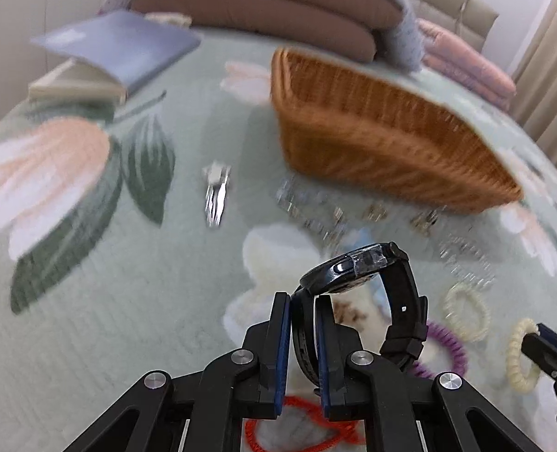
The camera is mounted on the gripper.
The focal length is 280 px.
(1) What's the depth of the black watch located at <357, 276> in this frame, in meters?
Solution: About 0.097 meters from the camera.
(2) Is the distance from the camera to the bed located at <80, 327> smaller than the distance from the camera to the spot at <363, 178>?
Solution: Yep.
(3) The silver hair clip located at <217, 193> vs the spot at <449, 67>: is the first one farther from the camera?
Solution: Nope.
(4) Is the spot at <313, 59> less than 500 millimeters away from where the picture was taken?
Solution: Yep.
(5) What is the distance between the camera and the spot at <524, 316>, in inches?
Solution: It's about 7.7 inches away.
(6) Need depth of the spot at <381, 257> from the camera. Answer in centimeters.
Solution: Estimated at 10.1 centimeters.
